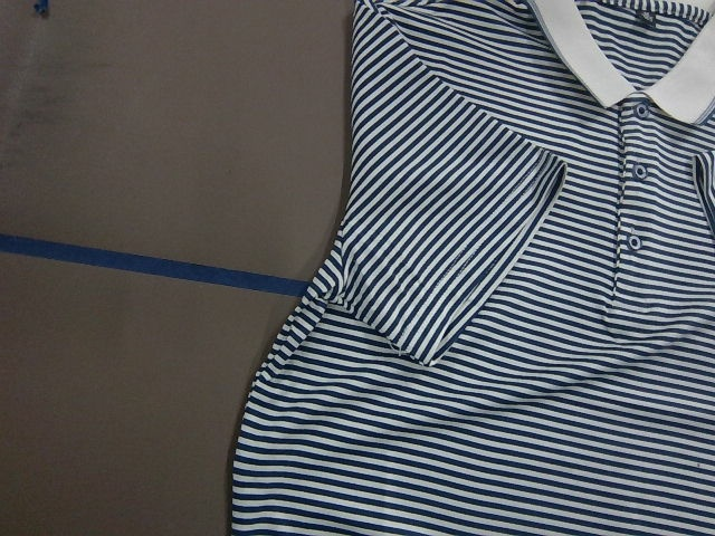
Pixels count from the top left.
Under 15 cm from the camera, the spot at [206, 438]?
no
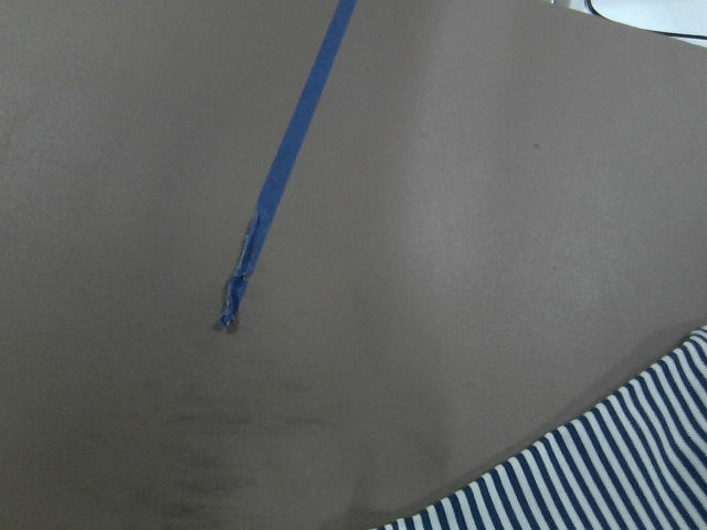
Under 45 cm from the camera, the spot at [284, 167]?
yes
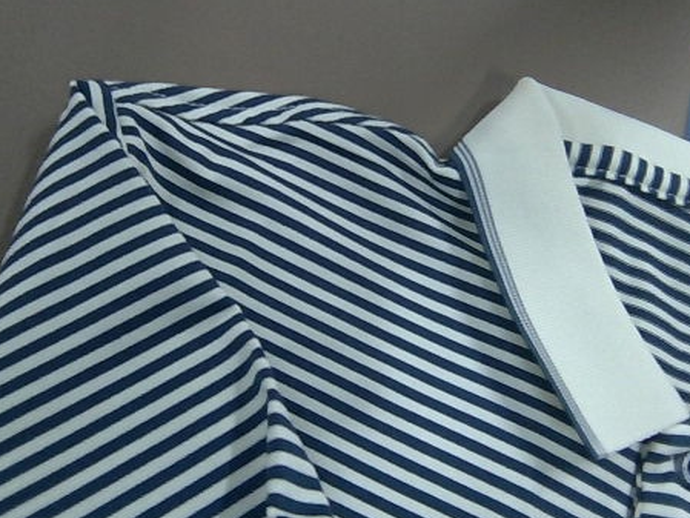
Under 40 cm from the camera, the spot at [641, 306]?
yes
